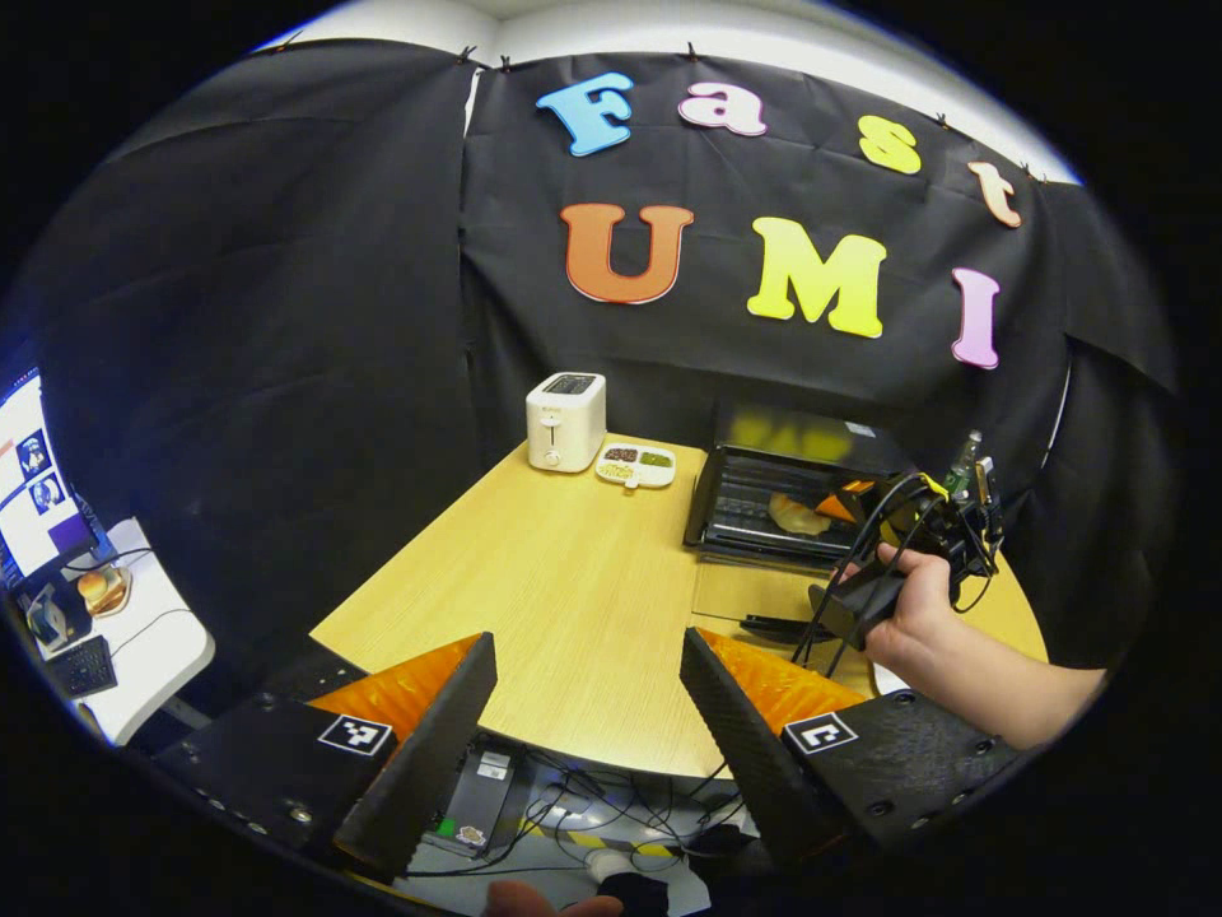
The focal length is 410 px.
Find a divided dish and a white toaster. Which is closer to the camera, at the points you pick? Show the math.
Divided dish: at (637, 465), depth: about 73.6 cm
White toaster: at (565, 420), depth: about 66.6 cm
Depths: 66.6 < 73.6
Closer: white toaster
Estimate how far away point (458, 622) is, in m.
0.40
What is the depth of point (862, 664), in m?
0.34
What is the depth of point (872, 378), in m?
0.77
